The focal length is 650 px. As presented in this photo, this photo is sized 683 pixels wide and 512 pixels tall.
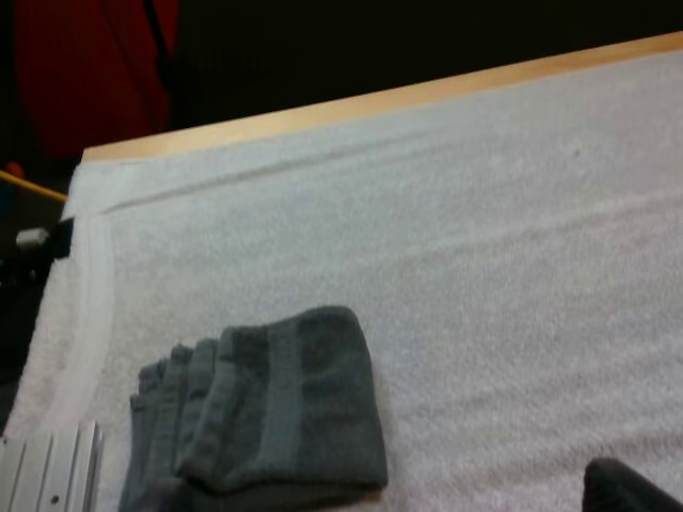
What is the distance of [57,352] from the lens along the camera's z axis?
22.35 inches

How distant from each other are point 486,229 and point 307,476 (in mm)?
306

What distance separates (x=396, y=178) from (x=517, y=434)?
33.7 cm

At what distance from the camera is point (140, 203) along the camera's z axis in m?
0.73

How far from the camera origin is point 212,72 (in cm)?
128.7

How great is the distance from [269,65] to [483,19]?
419mm

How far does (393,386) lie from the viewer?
48.5cm

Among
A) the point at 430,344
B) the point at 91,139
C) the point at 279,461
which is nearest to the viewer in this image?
the point at 279,461

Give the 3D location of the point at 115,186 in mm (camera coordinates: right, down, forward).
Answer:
(-280, -95, 765)

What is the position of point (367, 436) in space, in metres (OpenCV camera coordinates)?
(0.008, 0.112, 0.429)

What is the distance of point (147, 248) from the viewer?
66.3cm

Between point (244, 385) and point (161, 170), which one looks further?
point (161, 170)

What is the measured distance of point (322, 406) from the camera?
0.44m

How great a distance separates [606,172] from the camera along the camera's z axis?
0.65m

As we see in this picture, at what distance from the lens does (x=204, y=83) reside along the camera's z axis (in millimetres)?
1297

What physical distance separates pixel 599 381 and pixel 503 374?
6.6 cm

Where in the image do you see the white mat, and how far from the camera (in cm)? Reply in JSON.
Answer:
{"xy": [480, 245], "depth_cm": 59.4}

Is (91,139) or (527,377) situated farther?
(91,139)
